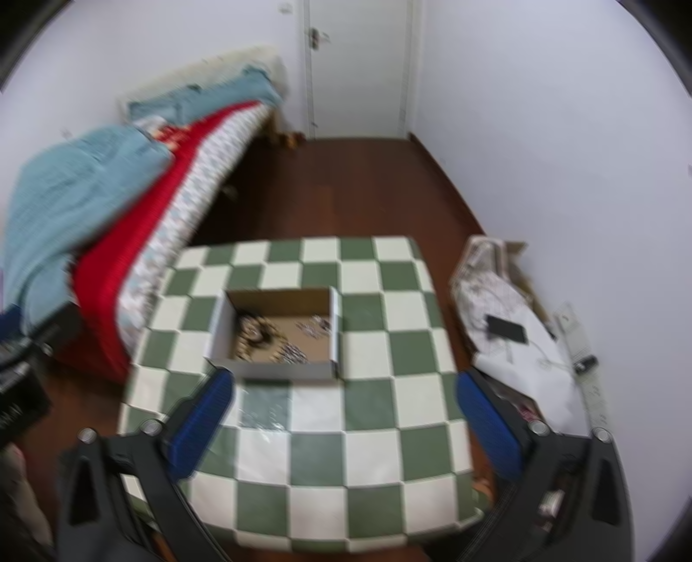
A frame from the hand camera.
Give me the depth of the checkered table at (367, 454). 30.8 centimetres.
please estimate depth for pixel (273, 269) 50.5 centimetres.
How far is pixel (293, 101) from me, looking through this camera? 173.0 centimetres.
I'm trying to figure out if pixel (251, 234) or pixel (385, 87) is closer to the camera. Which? Pixel (251, 234).
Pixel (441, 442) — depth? 31.3 centimetres.
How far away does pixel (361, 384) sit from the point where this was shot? 37.1 centimetres.
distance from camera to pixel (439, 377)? 37.4 centimetres.
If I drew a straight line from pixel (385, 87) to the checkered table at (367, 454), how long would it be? 234.2 centimetres.
